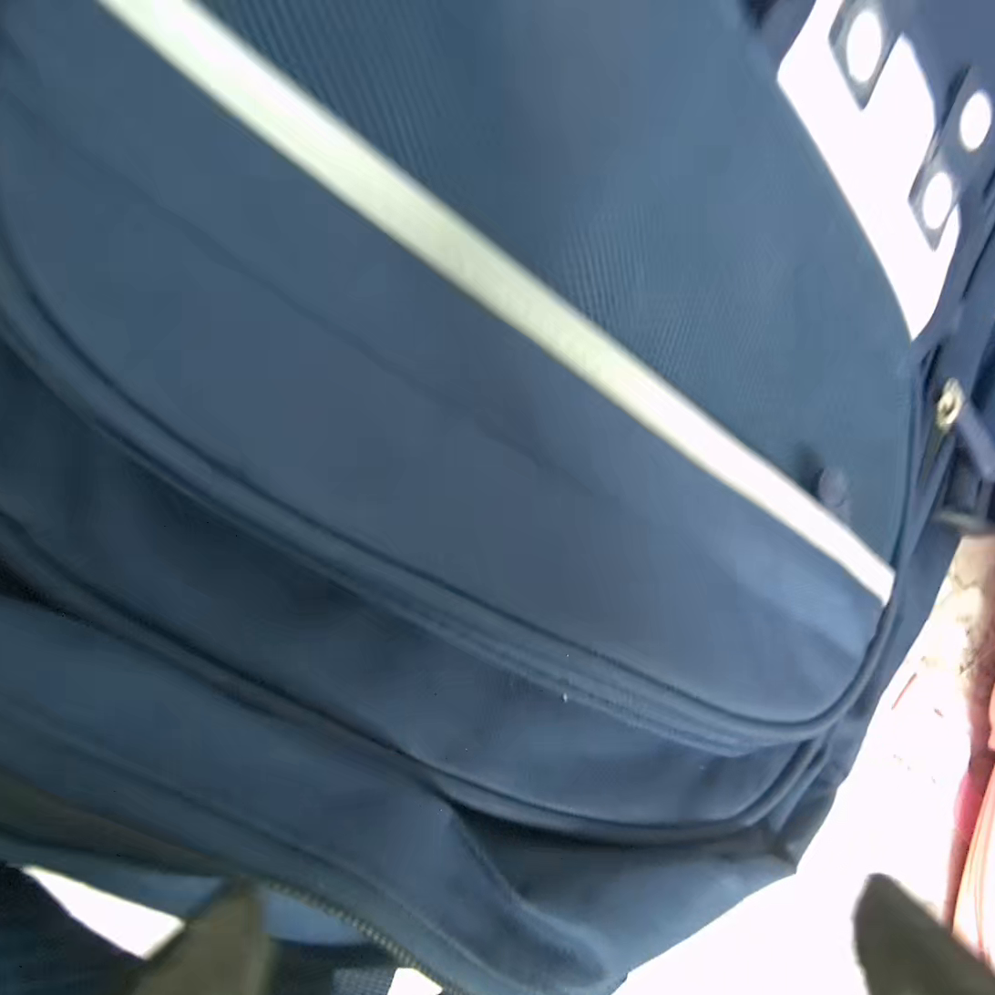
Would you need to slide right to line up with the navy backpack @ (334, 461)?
No
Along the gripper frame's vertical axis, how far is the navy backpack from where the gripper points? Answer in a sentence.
The navy backpack is 5.5cm up.
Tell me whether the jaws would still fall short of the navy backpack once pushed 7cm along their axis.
No
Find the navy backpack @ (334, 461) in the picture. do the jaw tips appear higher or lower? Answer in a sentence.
The jaw tips are lower in the picture.
